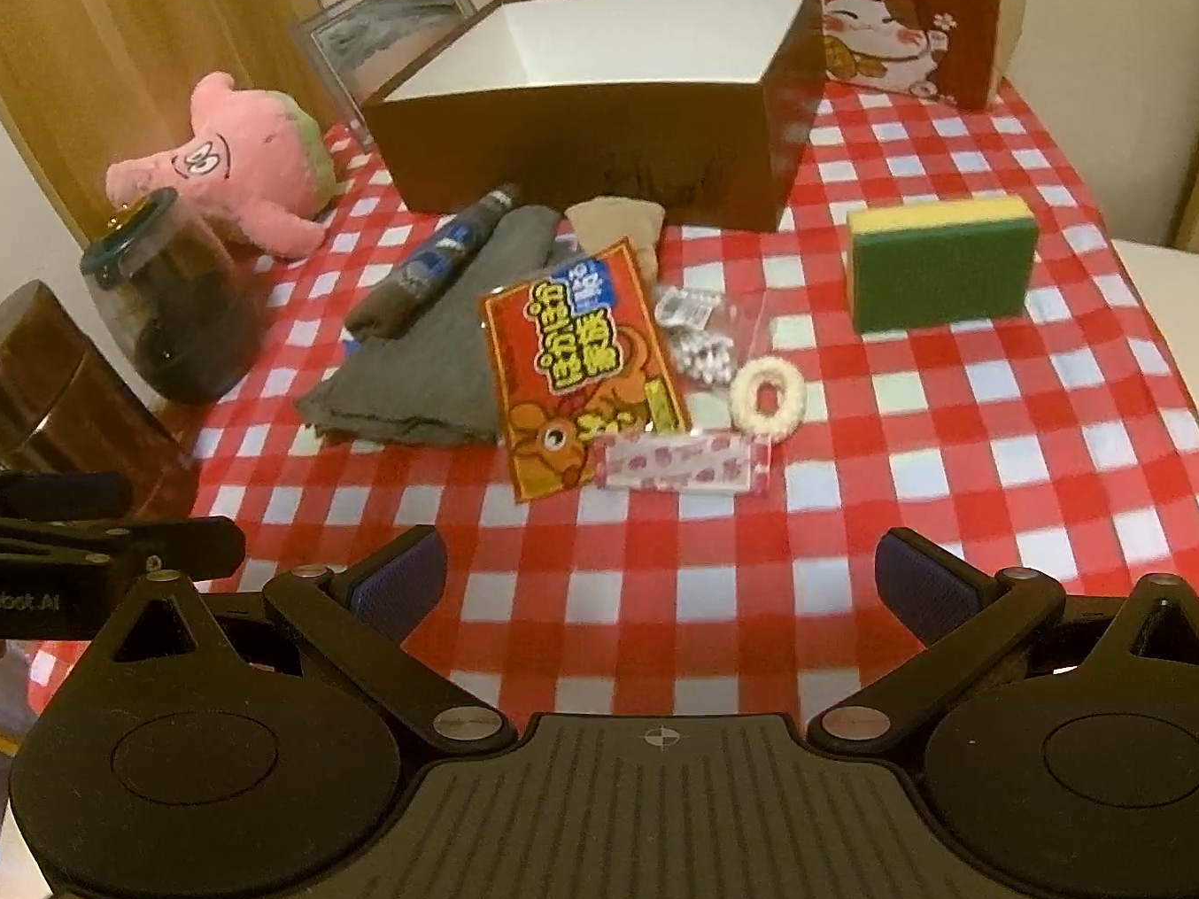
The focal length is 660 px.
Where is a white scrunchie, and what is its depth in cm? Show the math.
Location: (768, 370)
Opposite edges: (732, 383), (804, 411)
Size in the image = sqrt((804 - 732)^2 + (411 - 383)^2) = 77 px
Real size: about 4.1 cm
Depth = focal length * real size / size in the image = 660 * 4.1 / 77 = 35.1 cm
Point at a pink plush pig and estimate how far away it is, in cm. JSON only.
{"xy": [256, 166], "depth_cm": 50.8}
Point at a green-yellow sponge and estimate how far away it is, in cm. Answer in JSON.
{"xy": [950, 262], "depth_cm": 34.7}
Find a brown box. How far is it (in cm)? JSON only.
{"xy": [669, 90], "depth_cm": 39.3}
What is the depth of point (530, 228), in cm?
44.4
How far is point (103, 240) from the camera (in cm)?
36.5
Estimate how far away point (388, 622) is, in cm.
9.9
